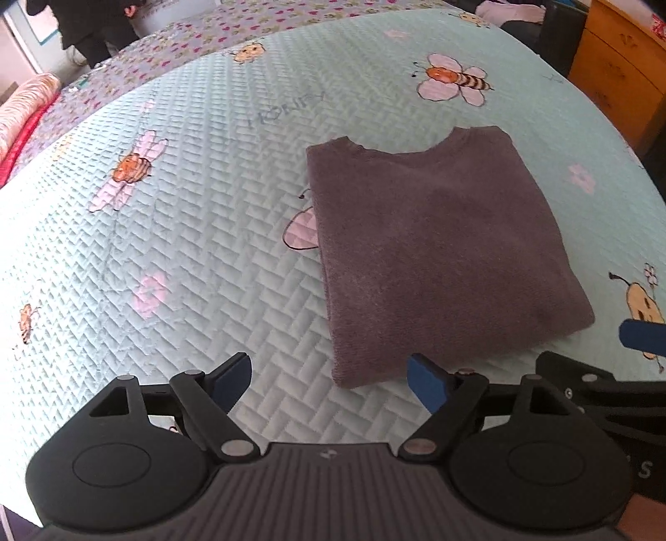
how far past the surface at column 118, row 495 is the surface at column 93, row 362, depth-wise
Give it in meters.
0.245

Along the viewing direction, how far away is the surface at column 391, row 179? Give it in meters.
0.303

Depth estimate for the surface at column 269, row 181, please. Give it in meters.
0.345

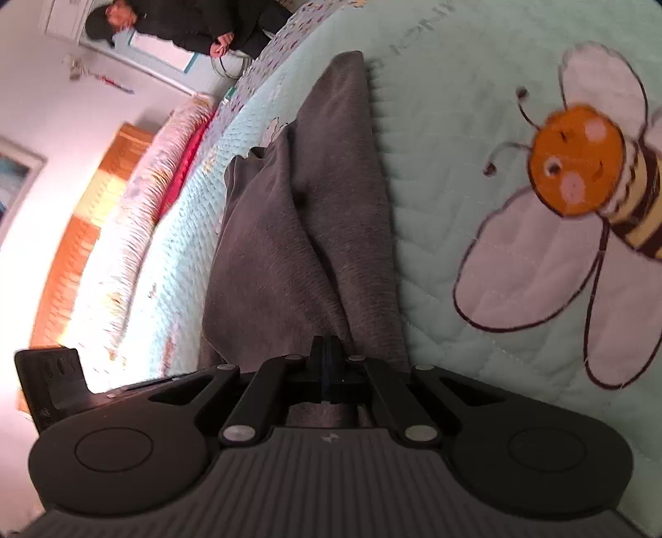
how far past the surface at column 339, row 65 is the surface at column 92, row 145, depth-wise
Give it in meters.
1.157

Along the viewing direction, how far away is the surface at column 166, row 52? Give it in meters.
1.712

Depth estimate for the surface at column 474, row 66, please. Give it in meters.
0.143

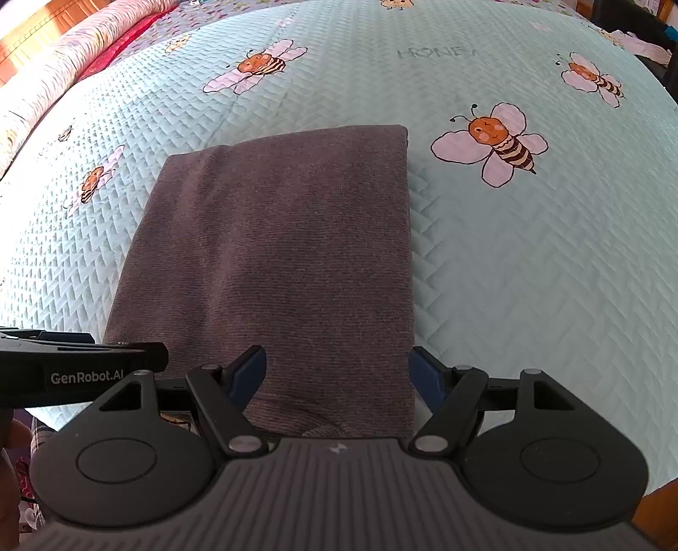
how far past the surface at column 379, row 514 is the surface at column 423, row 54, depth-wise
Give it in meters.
0.318

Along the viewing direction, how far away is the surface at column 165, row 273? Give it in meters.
0.205

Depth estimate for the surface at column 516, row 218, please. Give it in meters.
0.224

